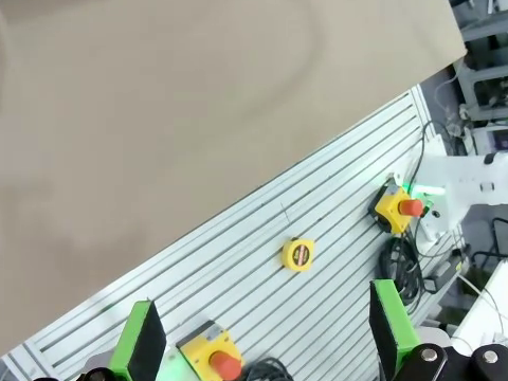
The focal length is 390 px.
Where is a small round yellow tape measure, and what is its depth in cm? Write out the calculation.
Location: (296, 251)
Edges: (296, 270), (299, 239)
Apparent span = sqrt((299 - 296)^2 + (270 - 239)^2) = 31 px
Real span: about 5.5 cm
Distance from the camera = focal length * real span / apparent span = 390 * 5.5 / 31 = 69.2 cm
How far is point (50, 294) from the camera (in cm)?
35.8
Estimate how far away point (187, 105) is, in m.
0.444
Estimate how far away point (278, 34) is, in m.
0.514
